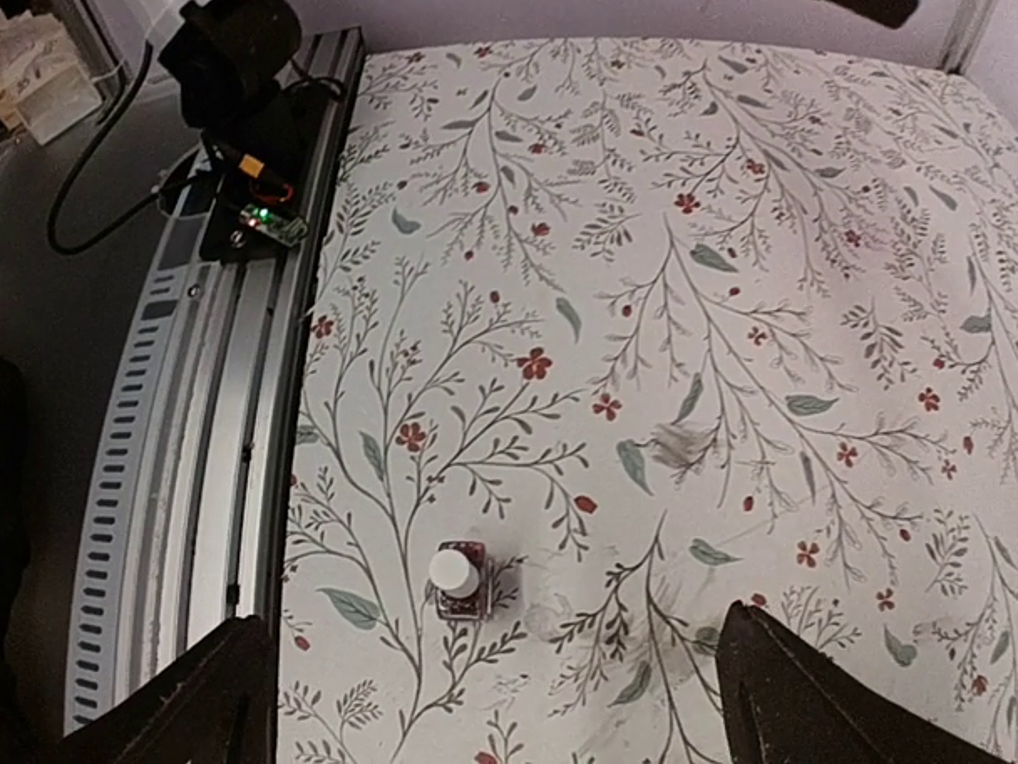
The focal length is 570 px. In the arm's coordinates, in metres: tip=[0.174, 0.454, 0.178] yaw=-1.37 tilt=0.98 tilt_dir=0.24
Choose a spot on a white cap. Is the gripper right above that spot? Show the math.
White cap: pixel (454, 575)
Spot straight below the gripper: (515, 661)
Error right in the image ≈ -0.019 m
Error up in the image ≈ 0.031 m
Image right, in the arm's axes = (cos(yaw), sin(yaw)) = (cos(-1.37), sin(-1.37)) = (0.199, -0.980)
Image up, in the arm's axes = (-sin(yaw), cos(yaw)) = (0.980, 0.199)
Move = error right × image right + error up × image up = -0.019 × (0.199, -0.980) + 0.031 × (0.980, 0.199) = (0.027, 0.025) m
Goal = tip + move = (0.174, 0.454) + (0.027, 0.025) = (0.201, 0.479) m
Distance to move = √(0.027² + 0.025²) = 0.037 m
Lined up (within 0.02 m)? 0.037 ≥ 0.02, so no
